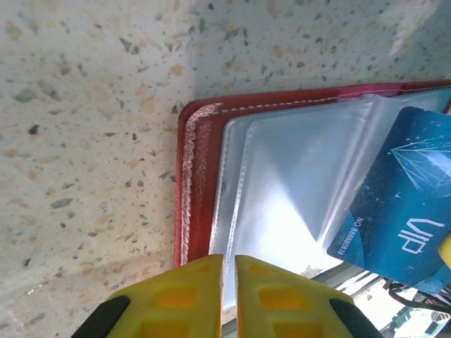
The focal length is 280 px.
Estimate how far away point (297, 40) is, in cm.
7.8
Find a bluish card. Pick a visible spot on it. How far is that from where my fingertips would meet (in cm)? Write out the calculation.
Where the fingertips would meet: pixel (229, 269), depth ≈ 9.3 cm
Bluish card: pixel (397, 223), depth ≈ 11.7 cm
Forward = object depth - fingertip depth = 11.7 - 9.3 = 2.4 cm
Right of the fingertips ≈ 7.3 cm
Down from the fingertips ≈ -1.1 cm
Total distance = sqrt(forward^2 + right^2 + down^2) = sqrt(2.4^2 + 7.3^2 + (-1.1)^2) = 7.8 cm
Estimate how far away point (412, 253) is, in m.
0.119
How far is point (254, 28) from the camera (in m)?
0.069
